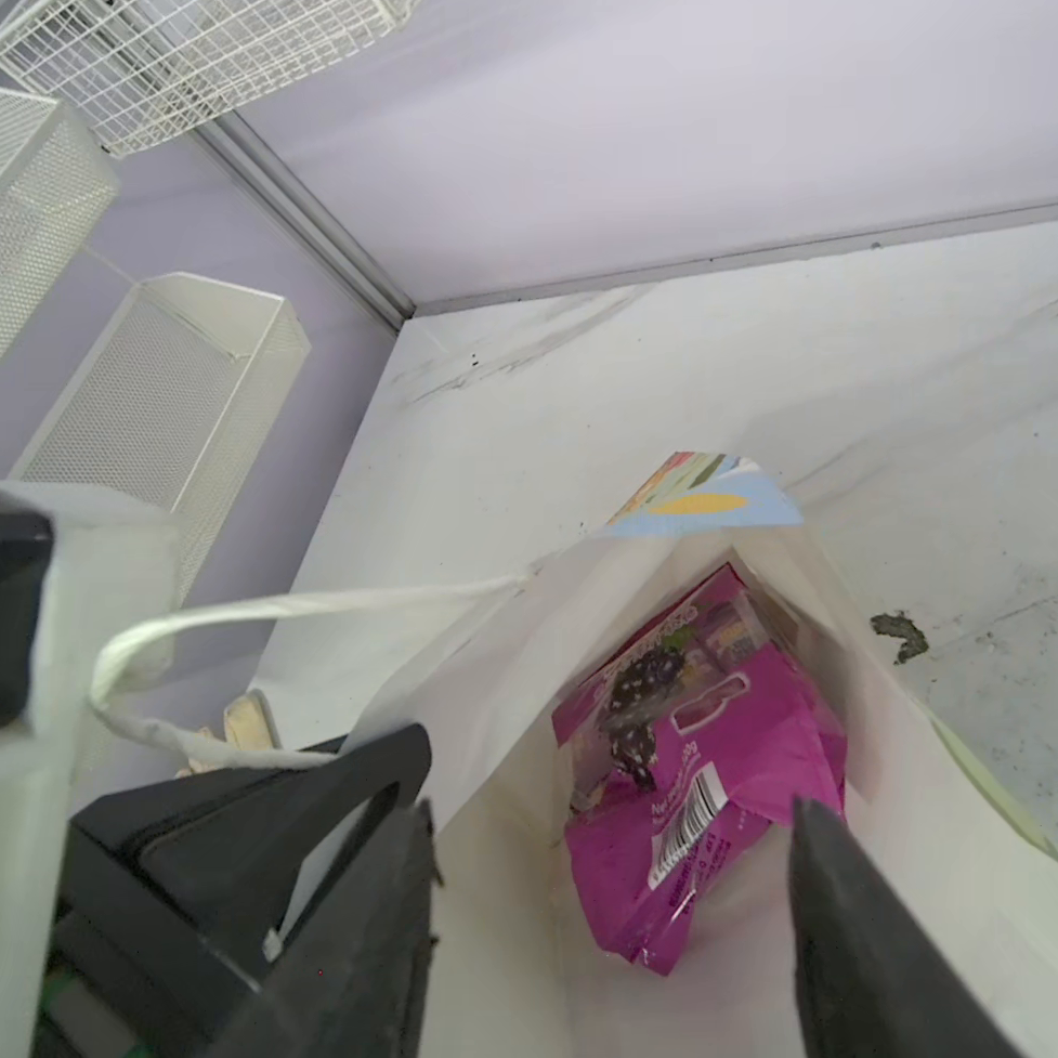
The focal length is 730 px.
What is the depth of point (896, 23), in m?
0.443
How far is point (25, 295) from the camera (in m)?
0.426
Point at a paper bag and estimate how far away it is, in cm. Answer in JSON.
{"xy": [689, 1031], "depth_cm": 28.5}
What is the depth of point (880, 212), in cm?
55.7
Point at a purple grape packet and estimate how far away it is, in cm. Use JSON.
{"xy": [703, 733], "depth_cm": 30.6}
